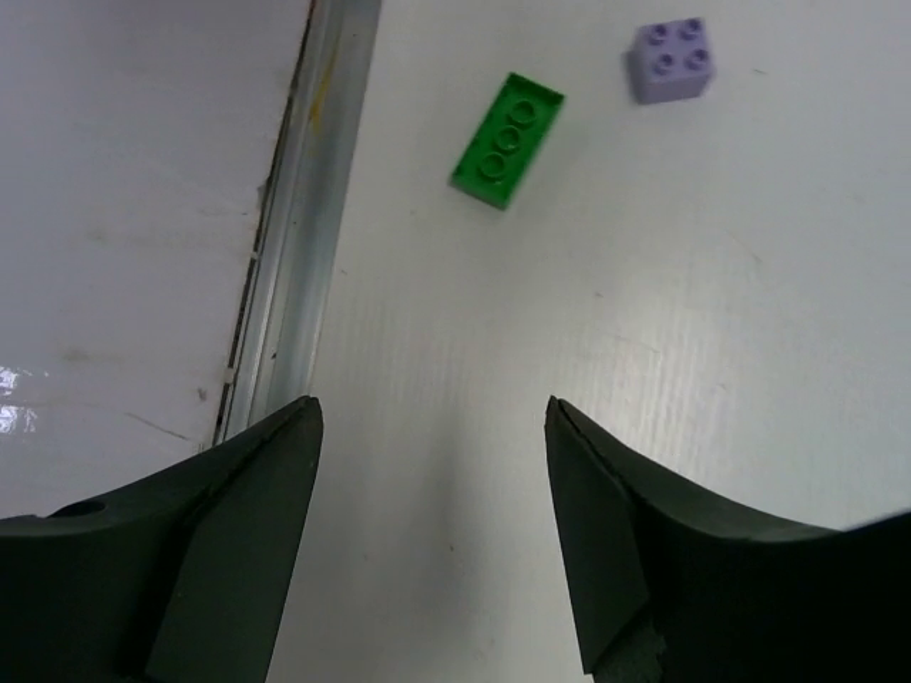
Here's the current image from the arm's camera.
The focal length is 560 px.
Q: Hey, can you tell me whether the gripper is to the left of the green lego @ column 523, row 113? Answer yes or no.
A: yes
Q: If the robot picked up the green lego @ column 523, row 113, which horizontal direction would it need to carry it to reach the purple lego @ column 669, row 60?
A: right
